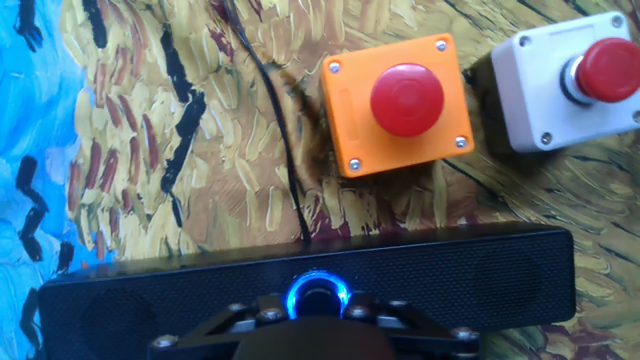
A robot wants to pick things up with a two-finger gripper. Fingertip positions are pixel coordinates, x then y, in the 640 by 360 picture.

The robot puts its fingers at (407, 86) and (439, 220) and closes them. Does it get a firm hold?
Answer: No

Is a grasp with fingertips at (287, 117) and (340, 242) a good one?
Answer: No

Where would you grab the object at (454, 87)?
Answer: [[394, 38], [411, 179]]

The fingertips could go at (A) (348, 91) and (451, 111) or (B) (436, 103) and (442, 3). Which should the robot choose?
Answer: A

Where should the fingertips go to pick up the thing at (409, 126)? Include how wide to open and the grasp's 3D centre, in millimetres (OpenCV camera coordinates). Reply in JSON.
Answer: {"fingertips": [[380, 51], [419, 154]], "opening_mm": 61, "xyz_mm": [43, -40, 252]}

